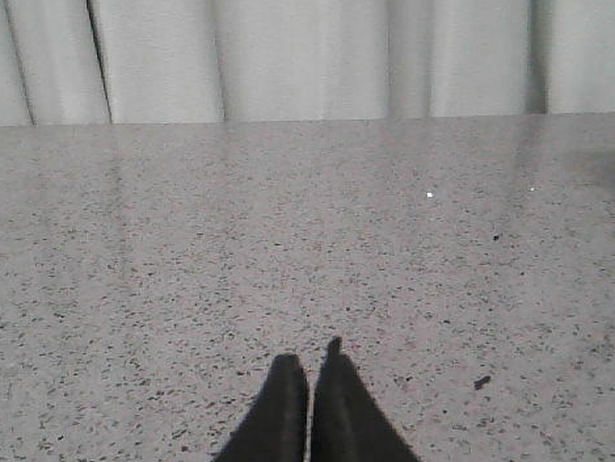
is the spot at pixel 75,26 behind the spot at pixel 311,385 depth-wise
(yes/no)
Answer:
Yes.
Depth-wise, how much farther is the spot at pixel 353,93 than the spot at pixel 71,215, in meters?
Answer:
0.196m farther.
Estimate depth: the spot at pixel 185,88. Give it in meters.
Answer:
About 0.610m from the camera.
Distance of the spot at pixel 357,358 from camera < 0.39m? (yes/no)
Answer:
Yes.
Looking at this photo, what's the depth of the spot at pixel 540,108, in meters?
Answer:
Close to 0.649m.
